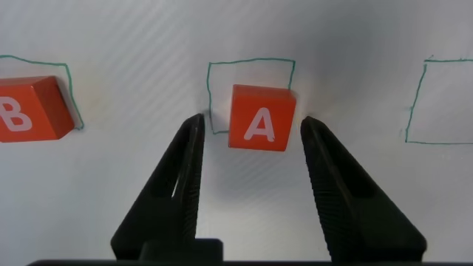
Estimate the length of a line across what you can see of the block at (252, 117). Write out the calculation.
Actual size ≈ 2.7 cm
Opposite edges: (231, 115), (291, 121)
Size in pixels = √((291 − 231)² + (121 − 115)²) = 60 px
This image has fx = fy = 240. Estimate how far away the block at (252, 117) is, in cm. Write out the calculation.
Depth = focal length × actual size ÷ size in pixels = 240 × 2.7 ÷ 60 = 10.8 cm
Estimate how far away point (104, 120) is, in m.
0.128
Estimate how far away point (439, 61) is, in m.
0.113
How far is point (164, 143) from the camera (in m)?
0.135
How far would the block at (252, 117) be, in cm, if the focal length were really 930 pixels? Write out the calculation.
Depth = focal length × actual size ÷ size in pixels = 930 × 2.7 ÷ 60 = 41.9 cm
